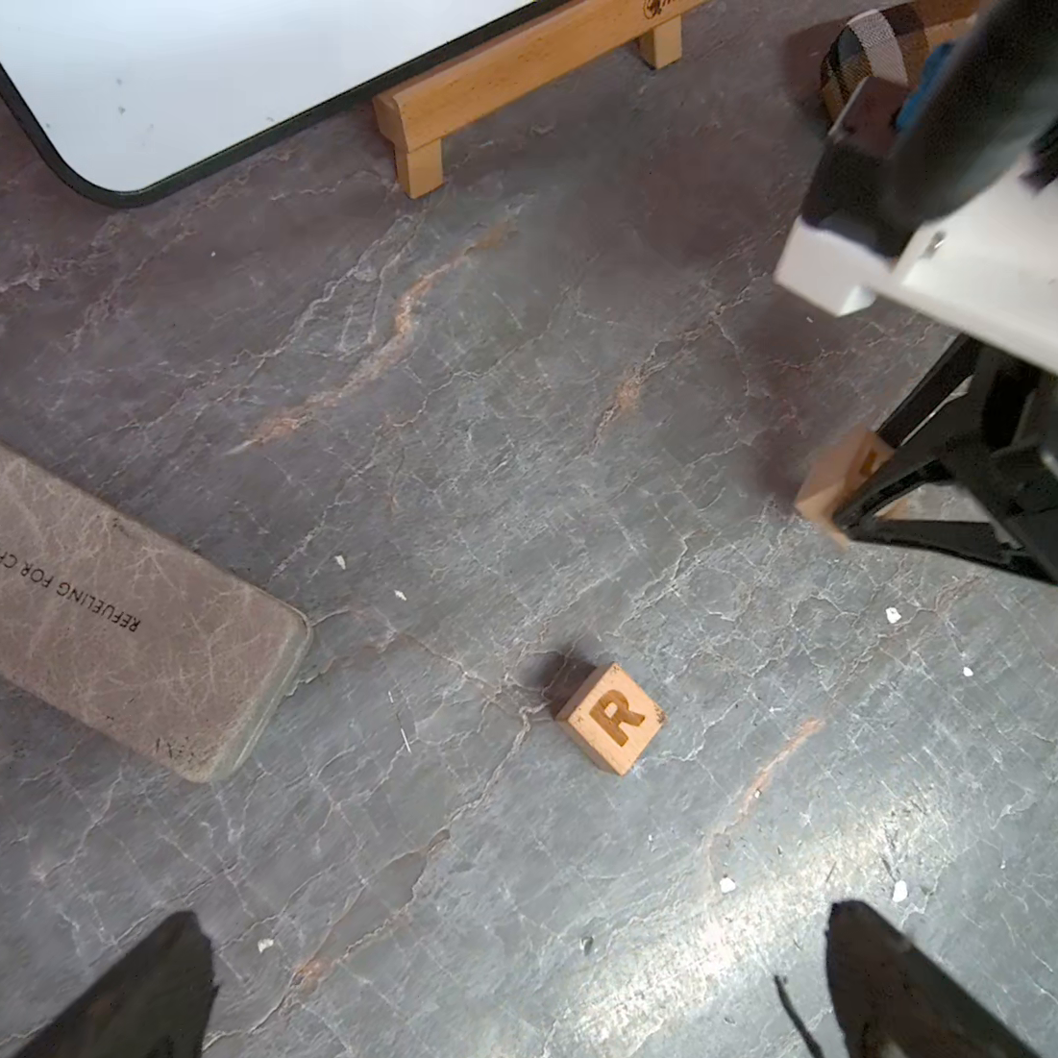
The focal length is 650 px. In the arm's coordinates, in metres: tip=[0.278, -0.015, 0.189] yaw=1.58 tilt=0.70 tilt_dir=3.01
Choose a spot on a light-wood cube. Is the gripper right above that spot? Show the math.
Light-wood cube: at (612, 718)
Going straight down, the gripper lands at: (469, 805)
Gap right in the image ≈ 0.055 m
Gap up in the image ≈ 0.032 m
Image right, in the arm's axes = (cos(yaw), sin(yaw)) = (cos(1.58), sin(1.58)) = (-0.009, 1.000)
Image up, in the arm's axes = (-sin(yaw), cos(yaw)) = (-1.000, -0.009)
Move = gap right × image right + gap up × image up = 0.055 × (-0.009, 1.000) + 0.032 × (-1.000, -0.009) = (-0.032, 0.055) m
Goal = tip + move = (0.278, -0.015) + (-0.032, 0.055) = (0.246, 0.040) m
Distance to move = √((-0.032)² + 0.055²) = 0.064 m
Lined up (within 0.02 m)? 0.064 ≥ 0.02, so no
